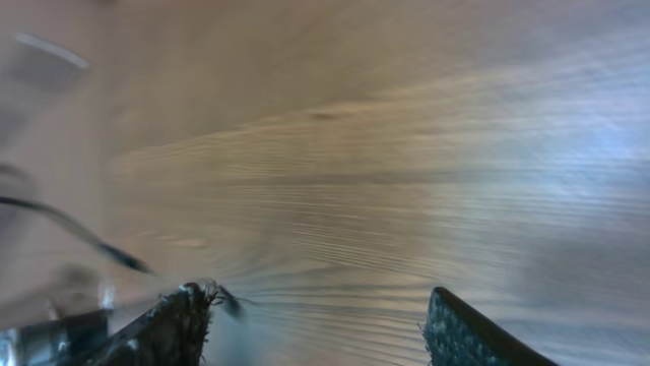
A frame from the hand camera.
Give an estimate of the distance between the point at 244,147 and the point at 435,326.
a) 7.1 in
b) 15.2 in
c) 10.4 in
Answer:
b) 15.2 in
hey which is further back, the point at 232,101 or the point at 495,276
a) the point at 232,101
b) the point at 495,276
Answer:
a) the point at 232,101
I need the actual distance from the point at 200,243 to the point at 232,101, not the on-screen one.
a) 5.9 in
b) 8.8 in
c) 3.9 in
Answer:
b) 8.8 in
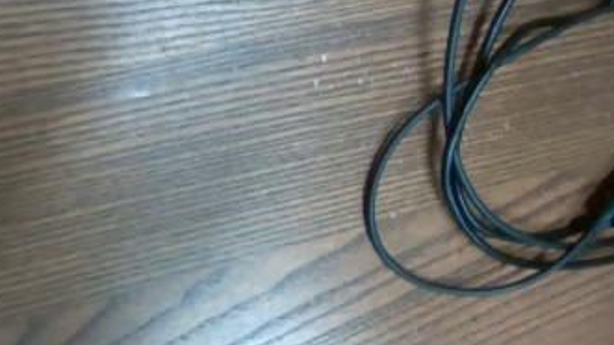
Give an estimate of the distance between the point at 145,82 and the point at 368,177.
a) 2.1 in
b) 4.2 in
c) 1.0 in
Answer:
b) 4.2 in
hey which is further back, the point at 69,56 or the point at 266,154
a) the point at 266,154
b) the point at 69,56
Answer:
a) the point at 266,154
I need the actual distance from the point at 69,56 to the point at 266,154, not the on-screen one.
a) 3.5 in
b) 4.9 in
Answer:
a) 3.5 in
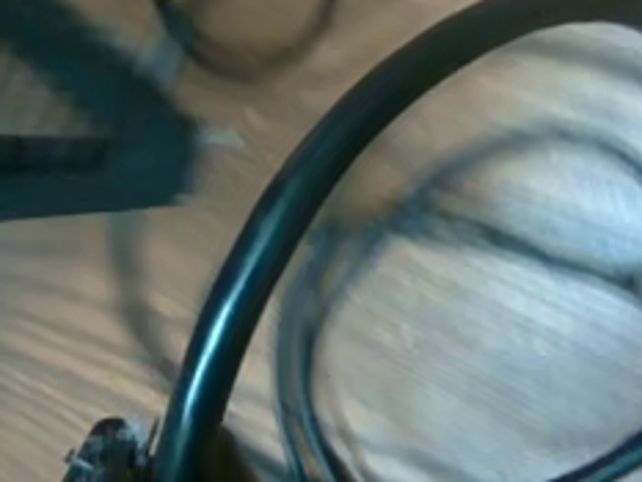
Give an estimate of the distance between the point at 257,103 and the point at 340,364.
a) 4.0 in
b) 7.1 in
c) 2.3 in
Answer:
a) 4.0 in
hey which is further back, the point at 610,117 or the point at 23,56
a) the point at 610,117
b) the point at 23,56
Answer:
a) the point at 610,117
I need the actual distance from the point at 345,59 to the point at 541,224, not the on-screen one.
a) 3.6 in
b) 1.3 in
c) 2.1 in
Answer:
a) 3.6 in
